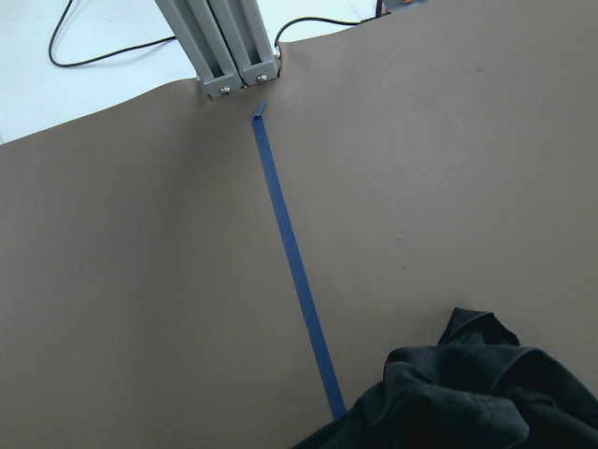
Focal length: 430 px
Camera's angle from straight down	19 degrees
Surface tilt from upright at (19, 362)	90 degrees
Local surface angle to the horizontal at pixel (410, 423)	40 degrees
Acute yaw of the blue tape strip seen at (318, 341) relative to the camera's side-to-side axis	76 degrees
